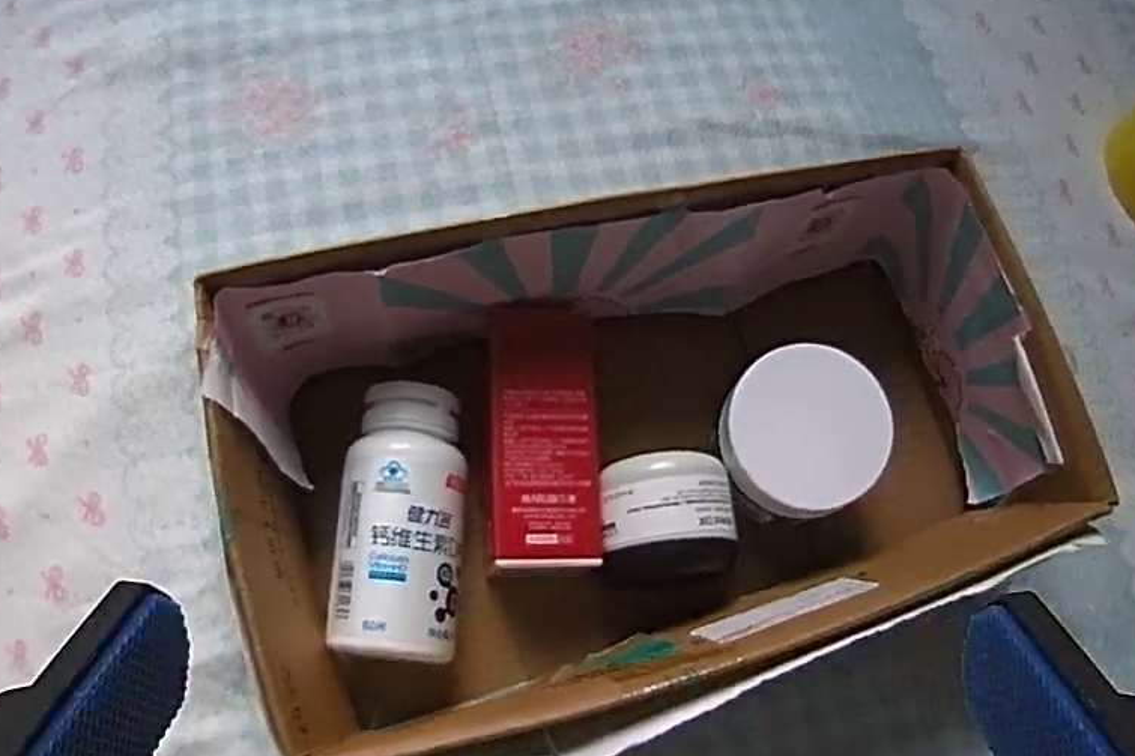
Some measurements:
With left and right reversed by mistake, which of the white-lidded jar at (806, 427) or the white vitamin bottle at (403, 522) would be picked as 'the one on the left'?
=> the white-lidded jar
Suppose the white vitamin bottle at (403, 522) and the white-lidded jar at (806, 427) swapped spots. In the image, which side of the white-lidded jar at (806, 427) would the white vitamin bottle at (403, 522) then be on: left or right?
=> right
